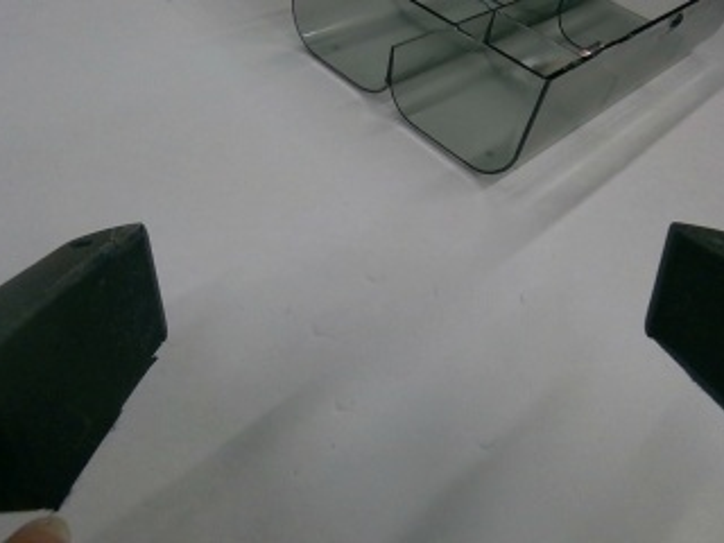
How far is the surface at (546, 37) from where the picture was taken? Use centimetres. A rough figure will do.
I'd say 24 cm.

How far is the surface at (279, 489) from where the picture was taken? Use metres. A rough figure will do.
Somewhere near 0.11 m.

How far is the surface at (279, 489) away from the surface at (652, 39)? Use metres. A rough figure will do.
They're about 0.20 m apart.

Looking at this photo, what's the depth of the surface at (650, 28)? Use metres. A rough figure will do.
Looks like 0.17 m.

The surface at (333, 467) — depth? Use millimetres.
Around 114 mm.

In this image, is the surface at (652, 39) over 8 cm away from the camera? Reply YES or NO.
YES.

